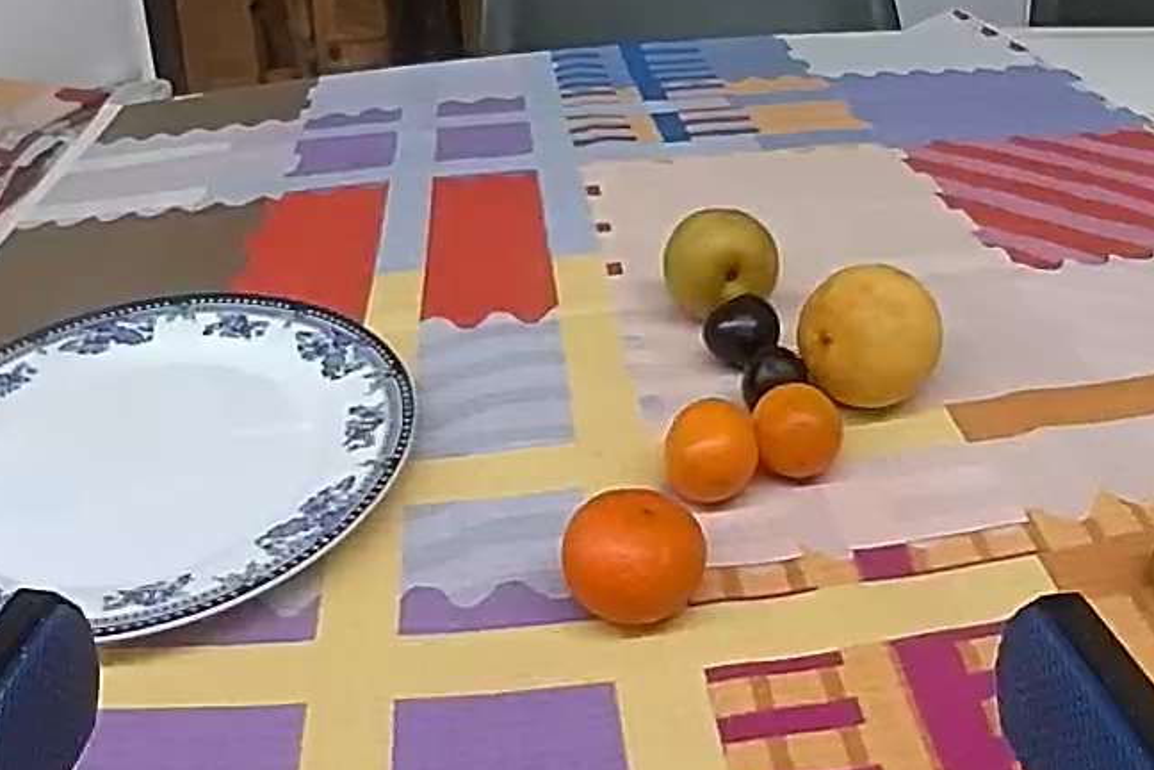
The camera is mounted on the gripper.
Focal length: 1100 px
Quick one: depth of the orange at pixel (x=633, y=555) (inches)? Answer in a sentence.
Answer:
Along the camera's viewing axis, the orange at pixel (x=633, y=555) is 11.3 inches out.
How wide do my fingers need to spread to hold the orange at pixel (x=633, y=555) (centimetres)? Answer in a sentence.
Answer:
Edge to edge, the orange at pixel (x=633, y=555) spans 3.9 centimetres.
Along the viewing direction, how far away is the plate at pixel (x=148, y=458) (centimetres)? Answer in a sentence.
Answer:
The plate at pixel (x=148, y=458) has a depth from the camera of 38.2 centimetres.
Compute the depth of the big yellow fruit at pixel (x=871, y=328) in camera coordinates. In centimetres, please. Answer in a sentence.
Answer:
The depth of the big yellow fruit at pixel (x=871, y=328) is 36.2 centimetres.
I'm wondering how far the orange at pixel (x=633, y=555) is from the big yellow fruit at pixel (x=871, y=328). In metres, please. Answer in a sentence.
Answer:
The estimated distance from the orange at pixel (x=633, y=555) to the big yellow fruit at pixel (x=871, y=328) is 0.128 metres.
